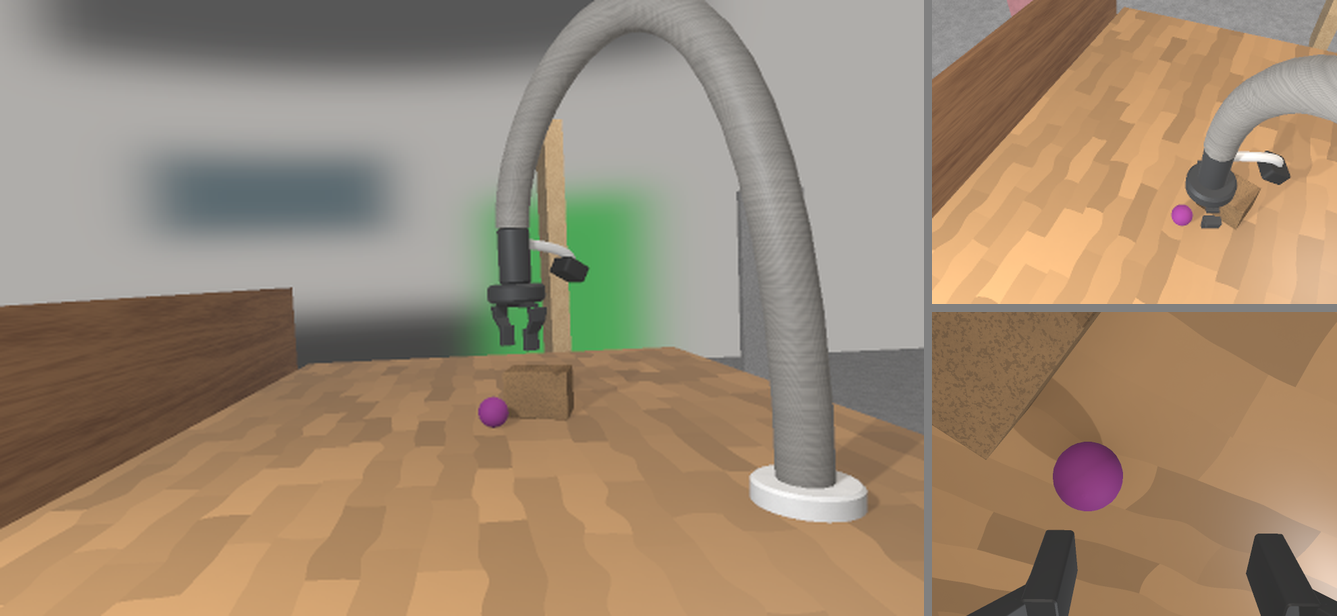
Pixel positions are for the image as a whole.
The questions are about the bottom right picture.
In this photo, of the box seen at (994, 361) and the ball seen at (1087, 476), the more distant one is the ball.
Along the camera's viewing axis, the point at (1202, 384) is 8 inches out.
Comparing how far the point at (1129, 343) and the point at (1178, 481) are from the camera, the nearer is the point at (1129, 343).
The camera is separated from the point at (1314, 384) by 8 inches.
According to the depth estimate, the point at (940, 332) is 5 inches from the camera.
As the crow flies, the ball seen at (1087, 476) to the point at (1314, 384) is 6 inches.
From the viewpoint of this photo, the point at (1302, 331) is 8 inches away.
